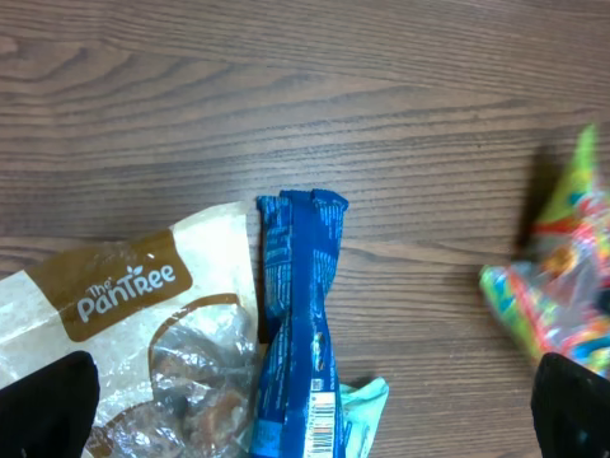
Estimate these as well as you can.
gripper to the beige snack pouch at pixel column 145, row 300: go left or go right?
left
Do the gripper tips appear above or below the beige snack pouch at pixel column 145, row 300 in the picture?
below
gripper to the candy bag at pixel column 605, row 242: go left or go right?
right
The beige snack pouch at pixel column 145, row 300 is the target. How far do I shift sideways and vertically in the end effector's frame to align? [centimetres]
left 9.0 / down 6.3
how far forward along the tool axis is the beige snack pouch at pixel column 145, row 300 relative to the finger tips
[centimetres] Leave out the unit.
11.7
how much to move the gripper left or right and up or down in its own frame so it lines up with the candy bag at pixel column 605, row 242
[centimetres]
right 22.0 / down 6.9
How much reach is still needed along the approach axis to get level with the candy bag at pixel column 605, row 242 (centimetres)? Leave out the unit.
19.9
